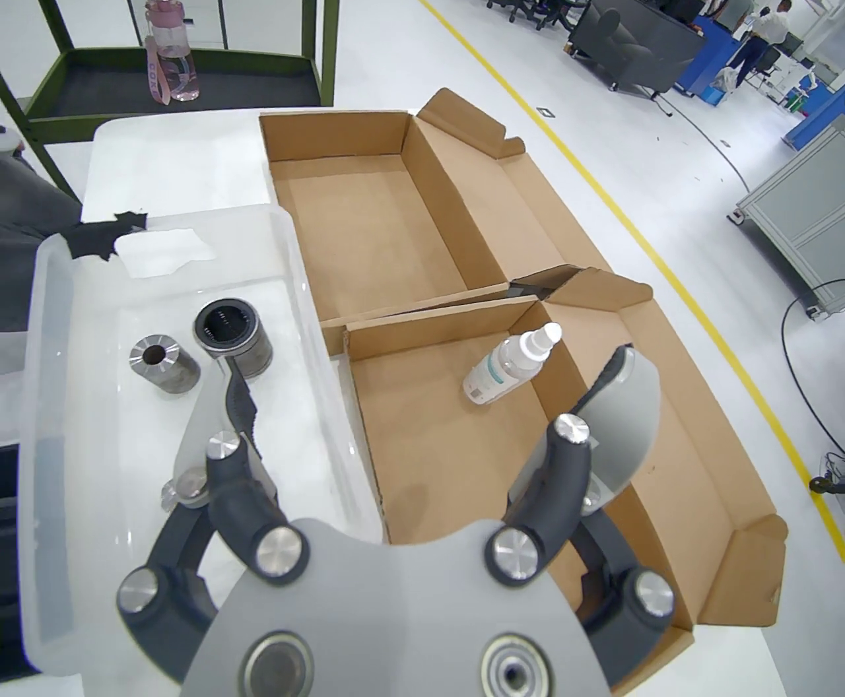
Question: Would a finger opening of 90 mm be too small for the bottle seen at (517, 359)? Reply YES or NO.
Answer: NO

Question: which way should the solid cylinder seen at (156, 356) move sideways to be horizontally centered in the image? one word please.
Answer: right

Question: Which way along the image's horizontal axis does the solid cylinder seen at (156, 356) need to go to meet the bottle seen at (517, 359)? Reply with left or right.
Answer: right

